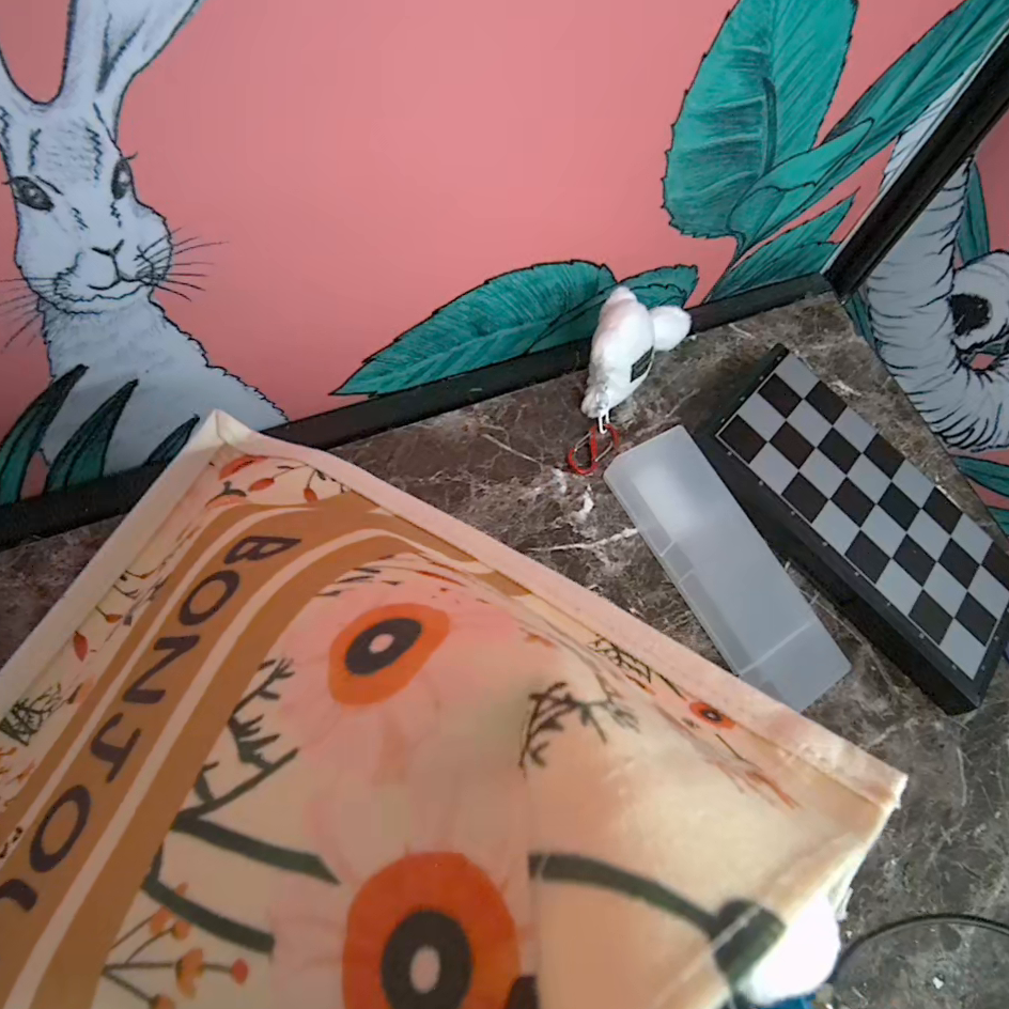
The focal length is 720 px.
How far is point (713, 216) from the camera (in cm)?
57.3
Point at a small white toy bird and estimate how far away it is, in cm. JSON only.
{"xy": [636, 331], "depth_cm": 51.4}
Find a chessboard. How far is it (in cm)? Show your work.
Location: (921, 580)
Endpoints: (735, 403), (1002, 653)
Size in the image = √((1002 - 735)² + (653 - 403)²) = 366 px
Actual size ≈ 27.6 cm
Depth = focal length × actual size / size in the image = 720 × 27.6 / 366 = 54.3 cm
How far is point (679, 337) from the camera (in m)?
0.557
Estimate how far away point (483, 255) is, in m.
0.471
